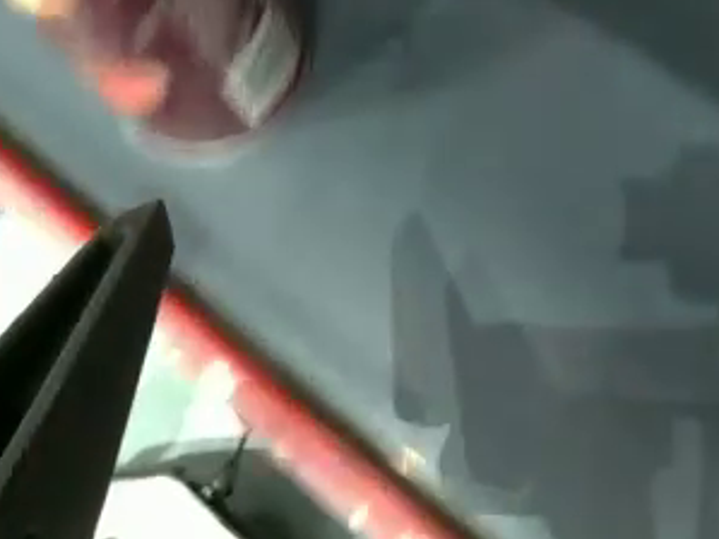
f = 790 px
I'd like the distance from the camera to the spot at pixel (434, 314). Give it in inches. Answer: 9.5
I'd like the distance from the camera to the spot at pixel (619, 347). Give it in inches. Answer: 9.2
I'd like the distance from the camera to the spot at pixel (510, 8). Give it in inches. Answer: 10.1
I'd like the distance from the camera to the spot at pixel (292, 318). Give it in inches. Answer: 9.8
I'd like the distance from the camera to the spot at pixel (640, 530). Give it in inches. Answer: 8.8
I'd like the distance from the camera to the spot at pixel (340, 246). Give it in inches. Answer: 9.8
